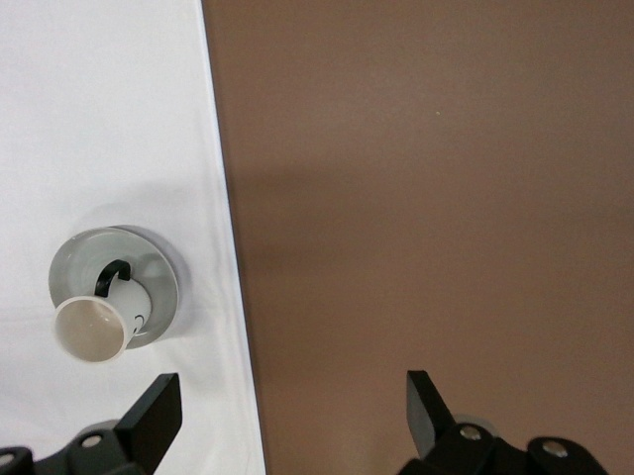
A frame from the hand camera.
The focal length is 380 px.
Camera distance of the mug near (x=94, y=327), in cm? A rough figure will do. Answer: 52 centimeters
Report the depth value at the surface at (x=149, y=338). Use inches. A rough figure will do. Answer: 22 inches
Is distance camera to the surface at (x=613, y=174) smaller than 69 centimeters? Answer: yes
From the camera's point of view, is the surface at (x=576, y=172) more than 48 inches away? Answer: no
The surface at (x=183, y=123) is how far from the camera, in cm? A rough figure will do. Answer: 50 centimeters
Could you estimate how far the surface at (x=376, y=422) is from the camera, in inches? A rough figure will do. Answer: 24 inches
